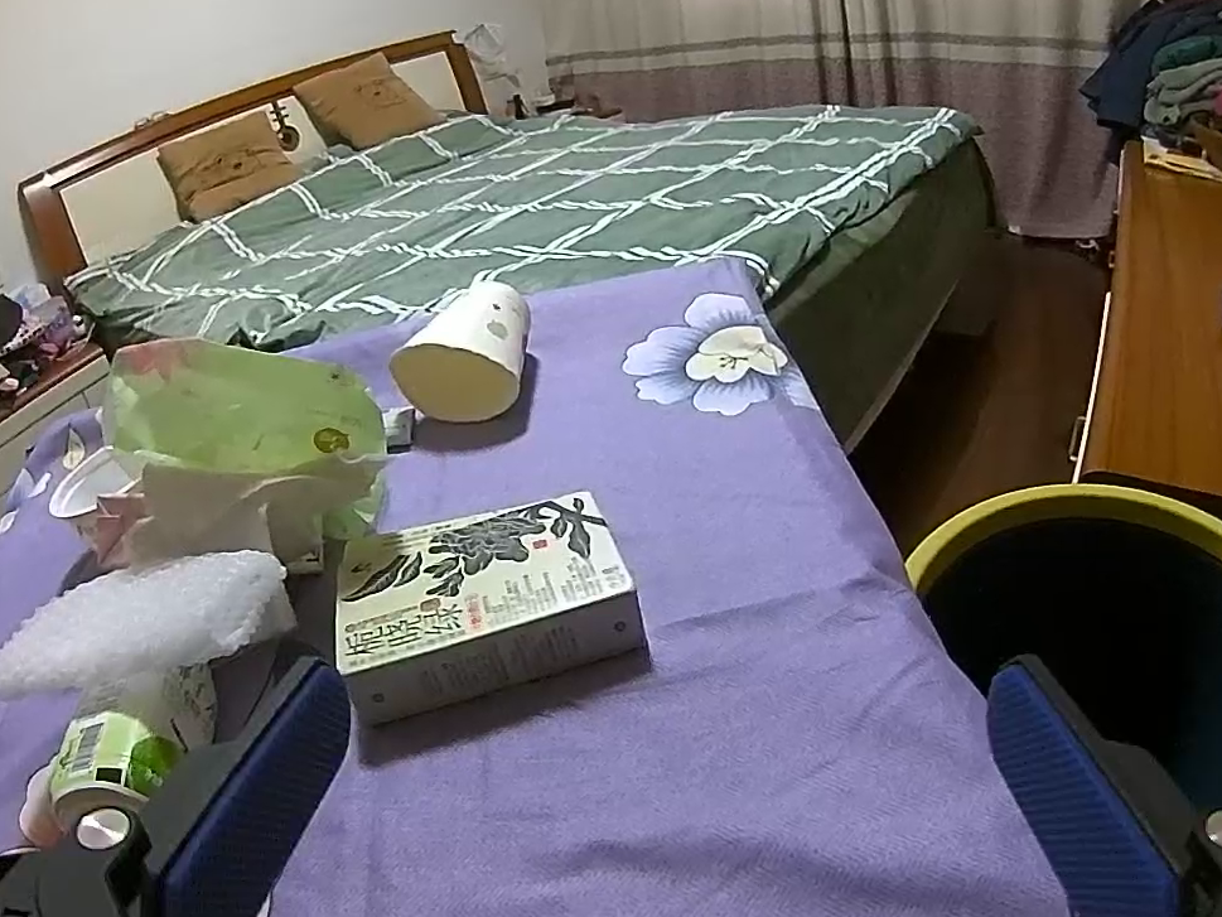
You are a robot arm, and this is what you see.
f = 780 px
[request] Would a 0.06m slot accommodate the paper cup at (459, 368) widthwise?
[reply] Nope
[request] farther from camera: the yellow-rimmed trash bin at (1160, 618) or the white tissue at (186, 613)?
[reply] The yellow-rimmed trash bin
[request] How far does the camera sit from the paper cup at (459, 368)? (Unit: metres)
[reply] 0.453m
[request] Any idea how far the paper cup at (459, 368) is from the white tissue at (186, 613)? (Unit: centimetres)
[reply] 25.3cm
